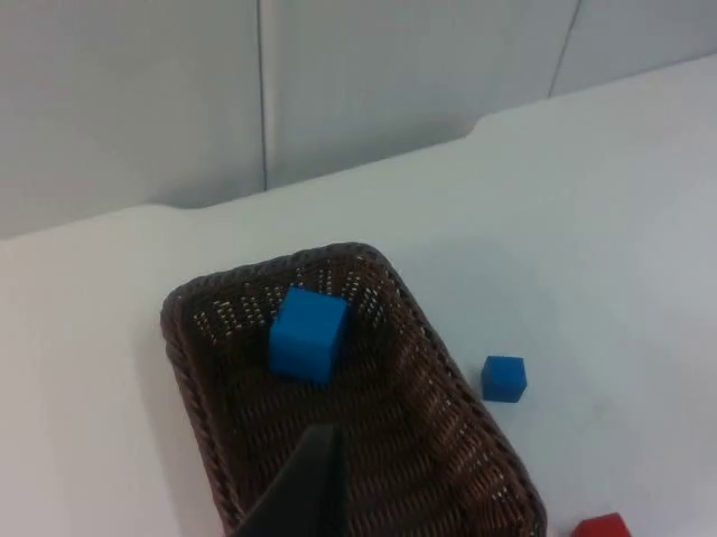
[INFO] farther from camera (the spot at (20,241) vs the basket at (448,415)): the spot at (20,241)
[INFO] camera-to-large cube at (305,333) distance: 51.9 cm
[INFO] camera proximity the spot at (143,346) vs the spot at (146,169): the spot at (143,346)
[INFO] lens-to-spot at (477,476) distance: 48.2 cm
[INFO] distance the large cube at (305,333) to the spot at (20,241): 32.4 cm
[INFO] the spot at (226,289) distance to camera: 55.2 cm
